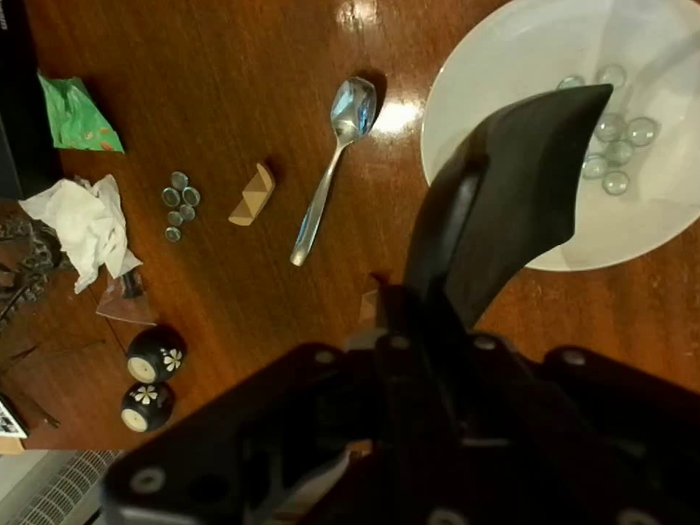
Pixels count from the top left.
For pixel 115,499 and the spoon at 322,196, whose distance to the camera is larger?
spoon at 322,196
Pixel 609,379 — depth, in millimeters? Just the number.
117
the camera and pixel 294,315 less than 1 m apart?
yes
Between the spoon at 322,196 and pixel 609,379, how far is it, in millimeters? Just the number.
419
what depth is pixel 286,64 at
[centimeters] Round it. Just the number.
48
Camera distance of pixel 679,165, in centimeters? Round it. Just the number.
42
